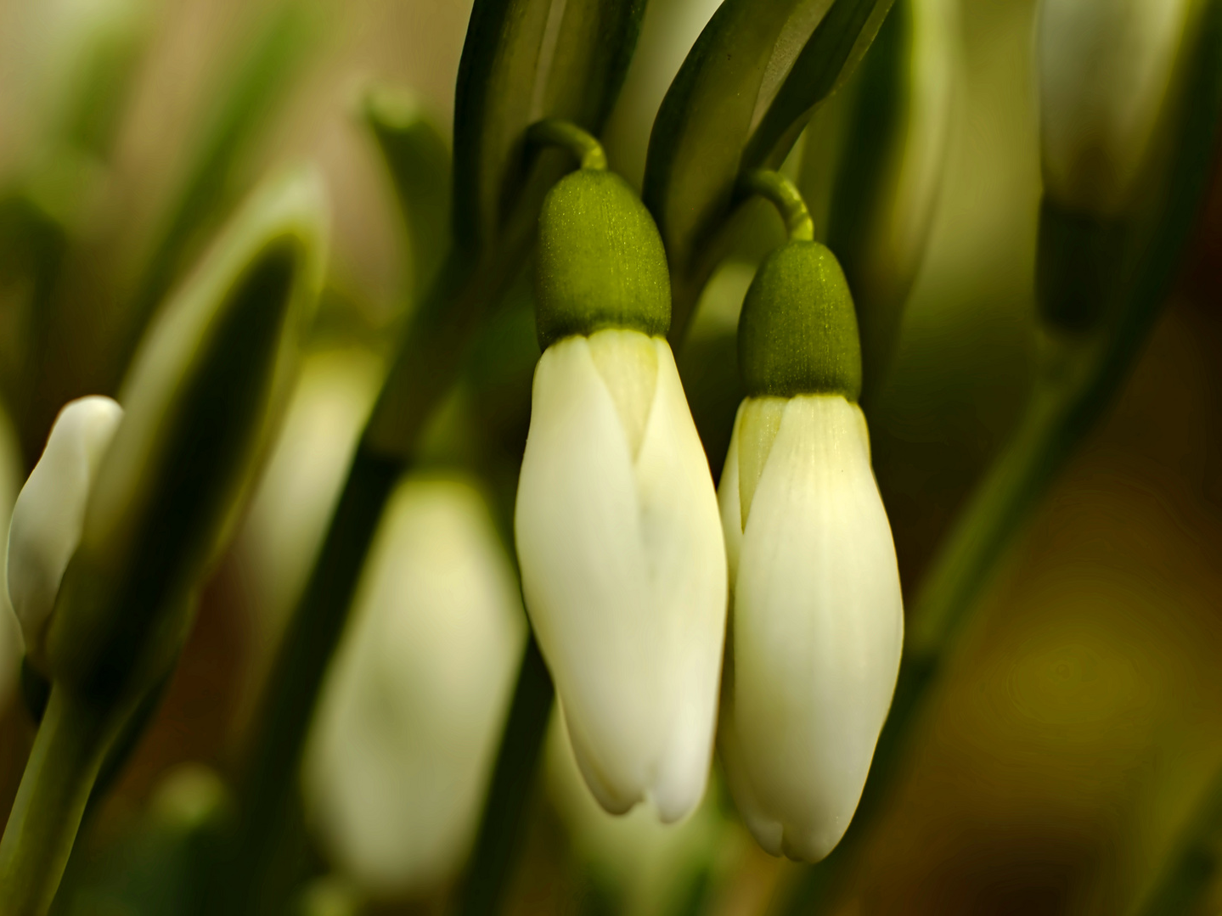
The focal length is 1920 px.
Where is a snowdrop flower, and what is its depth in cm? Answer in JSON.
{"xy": [620, 510], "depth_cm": 7.3}
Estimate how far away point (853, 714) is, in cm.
7.4
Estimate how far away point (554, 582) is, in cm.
7.3
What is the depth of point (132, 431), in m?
0.082
